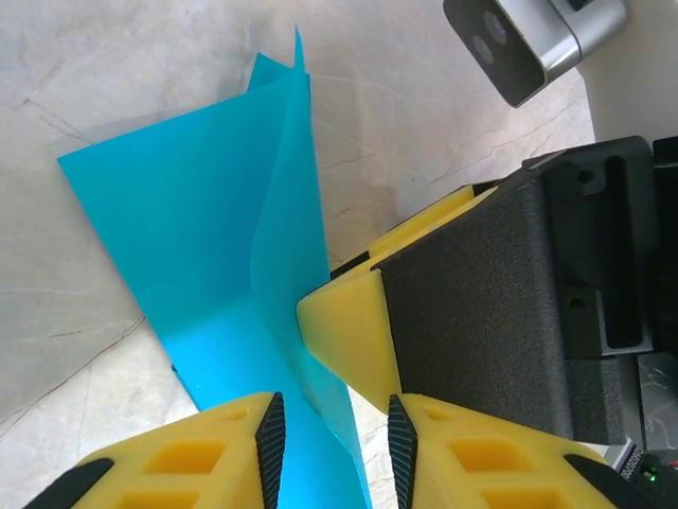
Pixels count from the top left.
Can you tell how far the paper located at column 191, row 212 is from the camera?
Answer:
0.118 metres, roughly.
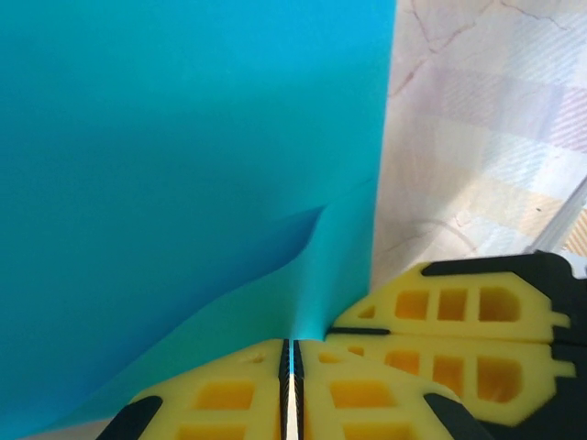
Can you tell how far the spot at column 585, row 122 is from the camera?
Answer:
0.287 metres, roughly.
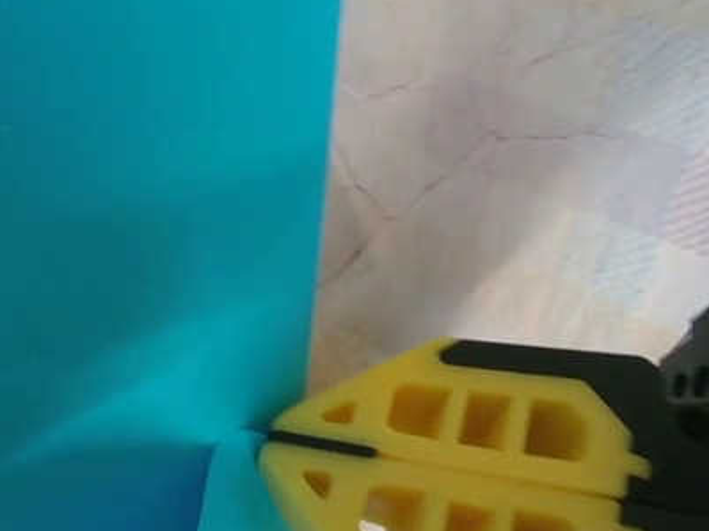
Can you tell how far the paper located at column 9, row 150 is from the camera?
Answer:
0.073 metres, roughly.
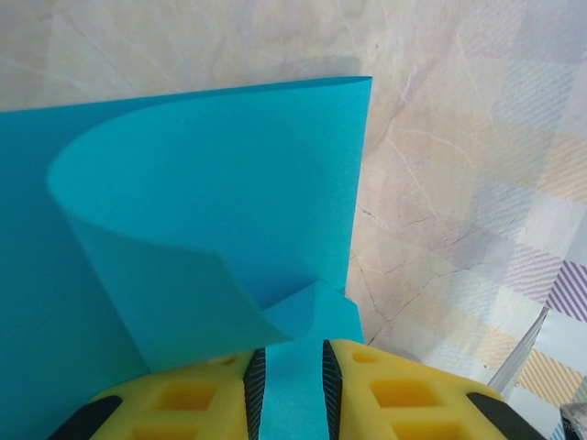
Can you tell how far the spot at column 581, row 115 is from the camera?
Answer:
0.242 metres, roughly.
